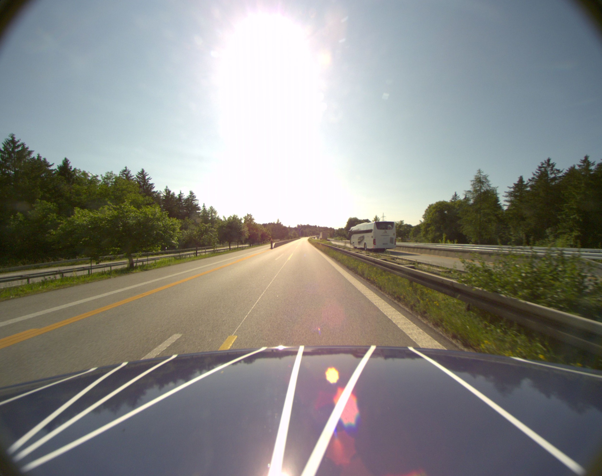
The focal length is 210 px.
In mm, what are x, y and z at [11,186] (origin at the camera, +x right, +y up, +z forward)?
(-45221, 8396, 32943)

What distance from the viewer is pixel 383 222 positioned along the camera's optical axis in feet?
69.5

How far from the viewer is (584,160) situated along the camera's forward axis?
34320mm

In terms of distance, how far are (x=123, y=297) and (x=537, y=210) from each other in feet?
277

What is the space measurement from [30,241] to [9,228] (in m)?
7.56

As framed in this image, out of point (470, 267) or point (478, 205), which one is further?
point (478, 205)

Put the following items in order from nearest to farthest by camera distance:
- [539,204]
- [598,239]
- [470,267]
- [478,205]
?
[470,267] → [478,205] → [598,239] → [539,204]

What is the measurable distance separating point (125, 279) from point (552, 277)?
62.0 ft

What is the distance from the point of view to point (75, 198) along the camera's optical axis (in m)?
36.1

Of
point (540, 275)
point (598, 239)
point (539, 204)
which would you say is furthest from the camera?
point (539, 204)

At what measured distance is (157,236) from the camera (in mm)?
14090

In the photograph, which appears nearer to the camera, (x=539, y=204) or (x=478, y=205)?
(x=478, y=205)

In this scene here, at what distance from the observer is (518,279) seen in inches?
355

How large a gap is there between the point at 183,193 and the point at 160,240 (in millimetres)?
68120

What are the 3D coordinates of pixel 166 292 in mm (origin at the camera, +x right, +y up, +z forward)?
(-4354, -1691, 6799)

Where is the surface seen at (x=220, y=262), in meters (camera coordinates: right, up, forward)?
(-5.74, -1.59, 14.81)

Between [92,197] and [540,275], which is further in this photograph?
[92,197]

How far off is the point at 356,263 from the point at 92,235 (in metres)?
15.1

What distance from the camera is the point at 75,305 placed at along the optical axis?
18.8 ft

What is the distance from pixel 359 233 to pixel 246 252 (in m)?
15.6

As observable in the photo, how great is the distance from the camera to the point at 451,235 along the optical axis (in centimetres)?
6737

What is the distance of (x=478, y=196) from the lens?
80.3ft

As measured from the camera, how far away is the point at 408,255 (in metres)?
20.0
